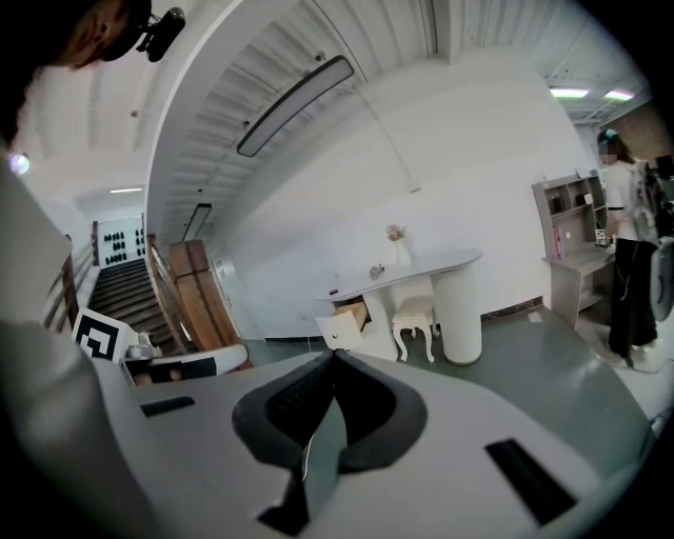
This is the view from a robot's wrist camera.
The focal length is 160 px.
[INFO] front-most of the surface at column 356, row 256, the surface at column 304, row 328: surface at column 356, row 256
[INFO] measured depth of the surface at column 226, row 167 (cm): 157
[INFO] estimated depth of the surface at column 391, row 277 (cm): 96
